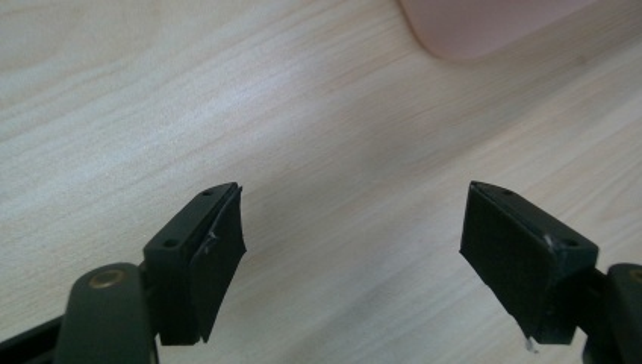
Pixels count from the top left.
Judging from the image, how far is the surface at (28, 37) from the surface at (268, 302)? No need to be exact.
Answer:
approximately 126mm
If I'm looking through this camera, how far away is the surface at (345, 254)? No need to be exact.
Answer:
approximately 138mm
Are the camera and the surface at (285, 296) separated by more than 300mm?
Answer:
no
